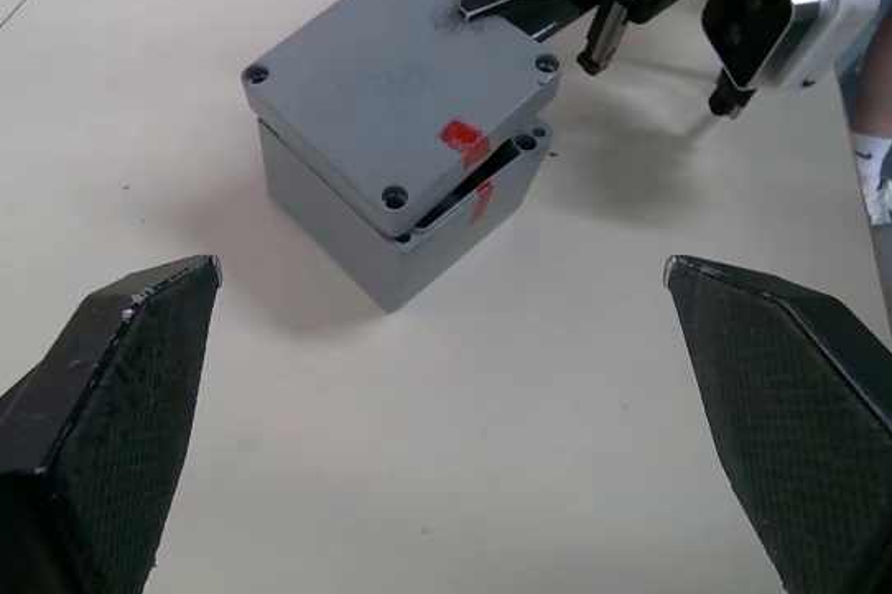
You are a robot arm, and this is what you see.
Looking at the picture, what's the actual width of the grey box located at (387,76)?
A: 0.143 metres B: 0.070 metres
B
